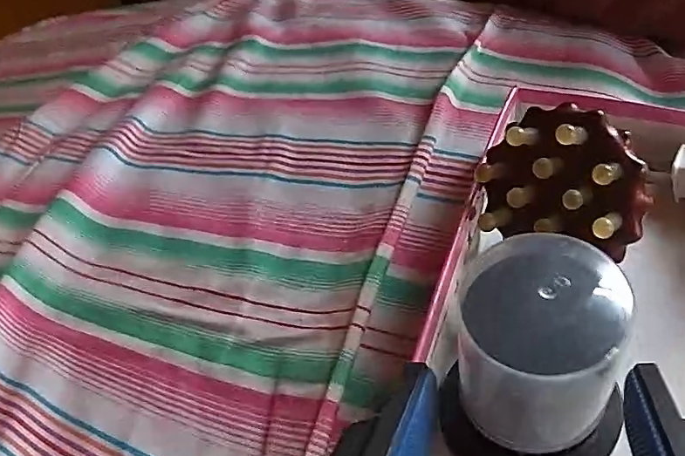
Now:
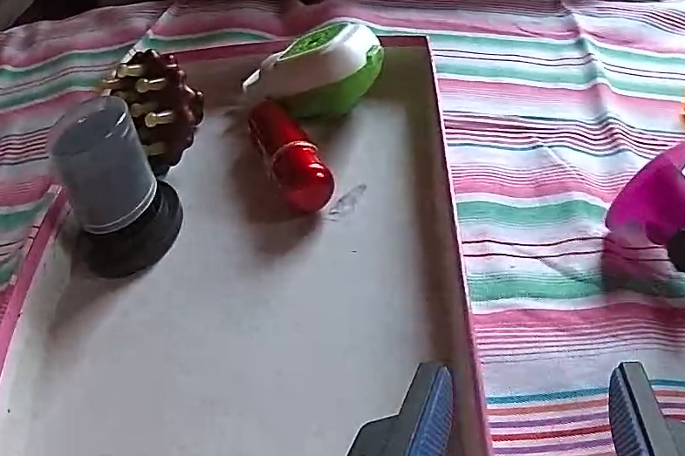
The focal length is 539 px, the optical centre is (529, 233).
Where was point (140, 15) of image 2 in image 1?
[450, 16]
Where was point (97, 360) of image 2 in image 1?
out of view
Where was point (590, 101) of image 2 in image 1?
out of view
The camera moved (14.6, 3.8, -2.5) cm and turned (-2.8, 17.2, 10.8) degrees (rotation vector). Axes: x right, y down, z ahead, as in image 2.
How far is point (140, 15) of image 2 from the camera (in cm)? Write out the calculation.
In image 1: (450, 16)
Lens distortion: too large to triangulate
Depth ≈ 34.6 cm
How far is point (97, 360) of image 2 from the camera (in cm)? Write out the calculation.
In image 1: out of view, so can't triangulate
Depth ≈ 16.1 cm
